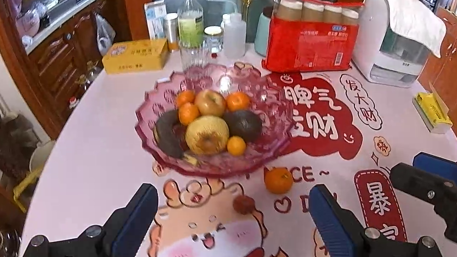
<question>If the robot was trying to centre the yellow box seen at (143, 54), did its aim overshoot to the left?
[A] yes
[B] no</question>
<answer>[B]</answer>
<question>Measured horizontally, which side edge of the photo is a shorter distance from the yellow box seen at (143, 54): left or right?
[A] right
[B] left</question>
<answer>[B]</answer>
